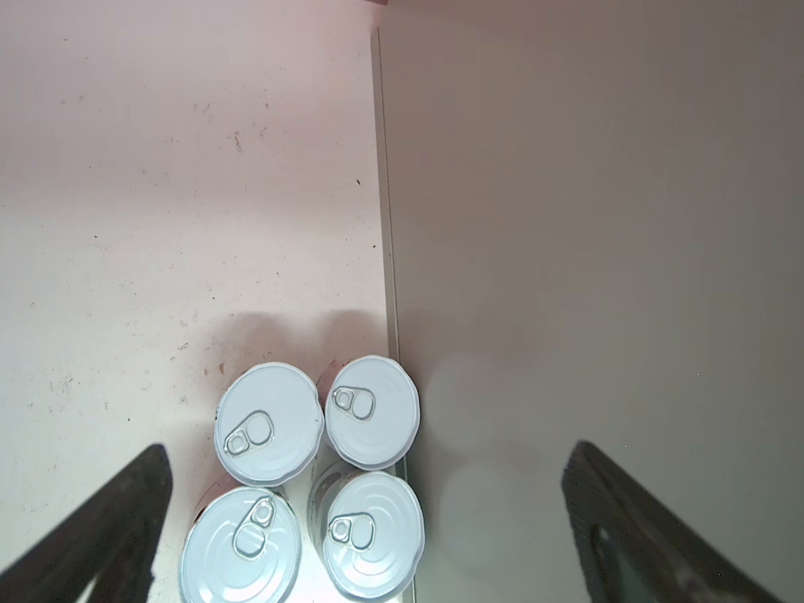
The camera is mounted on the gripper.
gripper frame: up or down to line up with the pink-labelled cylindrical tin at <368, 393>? down
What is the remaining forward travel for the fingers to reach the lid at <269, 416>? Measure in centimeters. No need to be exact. 14 centimeters
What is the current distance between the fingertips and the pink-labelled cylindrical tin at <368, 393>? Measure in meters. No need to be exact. 0.22 meters
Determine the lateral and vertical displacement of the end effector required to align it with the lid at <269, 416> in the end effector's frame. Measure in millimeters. left by 65 millimeters / down by 138 millimeters
